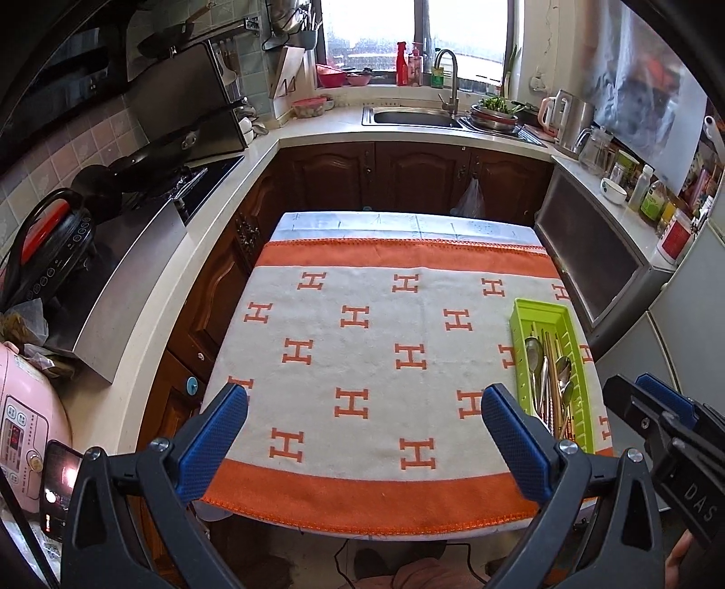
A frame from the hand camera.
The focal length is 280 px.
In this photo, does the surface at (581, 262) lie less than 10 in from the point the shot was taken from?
no
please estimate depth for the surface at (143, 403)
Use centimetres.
Maybe 29.8 cm.
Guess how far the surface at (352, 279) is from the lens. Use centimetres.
52.0 cm.
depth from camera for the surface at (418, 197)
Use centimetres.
It's 104.3 cm away.
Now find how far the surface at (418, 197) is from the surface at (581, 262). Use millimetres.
They're about 682 mm apart.
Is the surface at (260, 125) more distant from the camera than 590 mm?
yes
